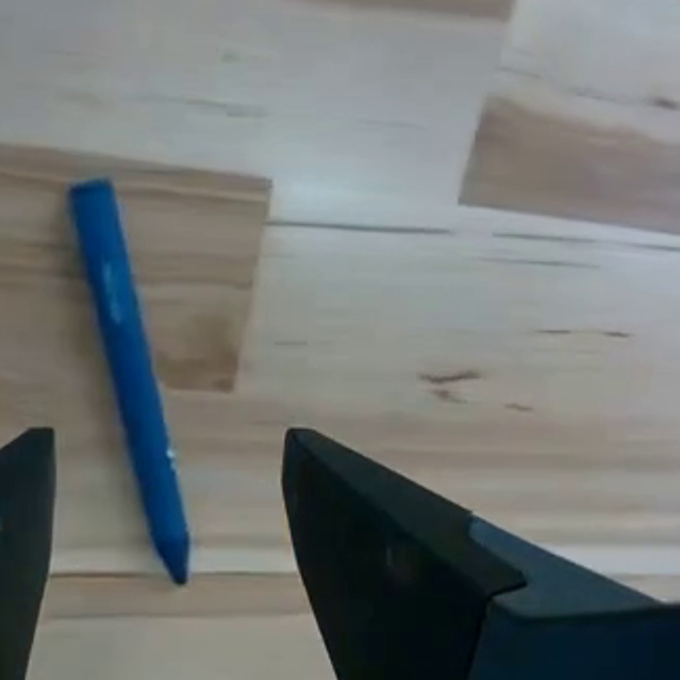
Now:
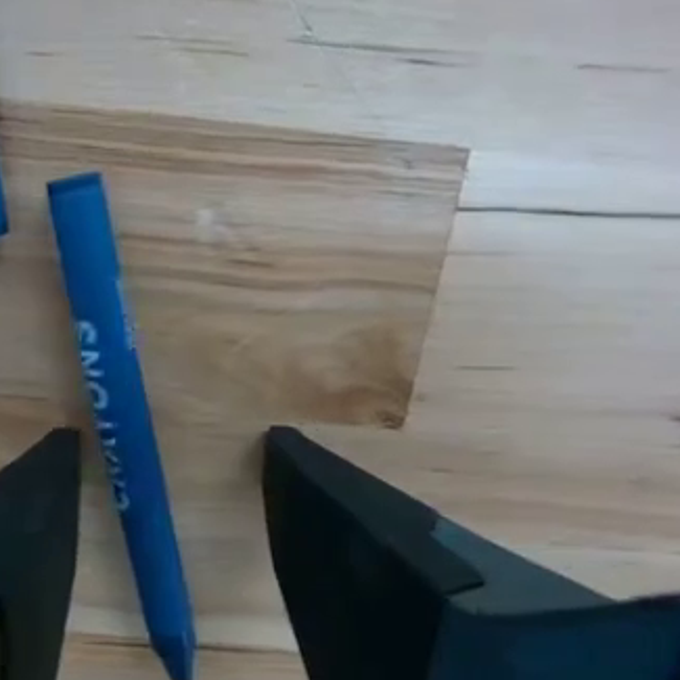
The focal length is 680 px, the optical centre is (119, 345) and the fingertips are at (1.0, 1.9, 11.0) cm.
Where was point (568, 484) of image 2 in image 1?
[353, 428]
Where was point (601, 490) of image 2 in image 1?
[377, 432]
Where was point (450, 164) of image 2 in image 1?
[259, 190]
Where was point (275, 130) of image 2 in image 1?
[129, 162]
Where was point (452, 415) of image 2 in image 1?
[269, 380]
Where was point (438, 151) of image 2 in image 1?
[250, 180]
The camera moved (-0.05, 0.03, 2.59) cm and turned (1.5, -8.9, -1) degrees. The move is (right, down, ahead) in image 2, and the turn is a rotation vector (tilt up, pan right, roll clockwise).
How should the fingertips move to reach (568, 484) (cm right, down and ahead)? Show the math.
Same point in image 1: (353, 428)
Lens distortion: small
Without the rotation = (353, 428) rotated by (-1.5, 8.9, 1) degrees = (478, 458)
Disparity in x = 478 - 568 = -90 px
Pixels from centre = 478 - 119 = 359 px
Depth = (focal length · move right - pixels from centre · move ahead) / disparity = (680 · (-0.05) - 359 · 2.59) / (-90) = (-34 - 929.81) / (-90) = -963.81 / (-90) = 10.7 cm
Right of the camera = (x - centre x) · depth / focal length = (568 - 119) · 10.7 / 680 = 7.1 cm
Down from the camera = (y - centre y) · depth / focal length = (484 - 345) · 10.7 / 680 = 2.2 cm
From the fingertips = (right, down, depth) - fingertips = (7.1, 2.2, 10.7) - (1.0, 1.9, 11.0) = (6.1, 0.3, -0.3) cm
Would closing now pinch that exact spot? no
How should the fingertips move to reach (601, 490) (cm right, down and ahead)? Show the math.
Same point in image 1: (377, 432)
Lens distortion: small
Without the rotation = (377, 432) rotated by (-1.5, 8.9, 1) degrees = (506, 463)
Disparity in x = 506 - 601 = -95 px
Pixels from centre = 506 - 119 = 387 px
Depth = (focal length · move right - pixels from centre · move ahead) / disparity = (680 · (-0.05) - 387 · 2.59) / (-95) = (-34 - 1002.33) / (-95) = -1036.33 / (-95) = 10.9 cm
Right of the camera = (x - centre x) · depth / focal length = (601 - 119) · 10.9 / 680 = 7.7 cm
Down from the camera = (y - centre y) · depth / focal length = (490 - 345) · 10.9 / 680 = 2.3 cm
From the fingertips = (right, down, depth) - fingertips = (7.7, 2.3, 10.9) - (1.0, 1.9, 11.0) = (6.7, 0.4, -0.1) cm
Would closing now pinch that exact spot? no
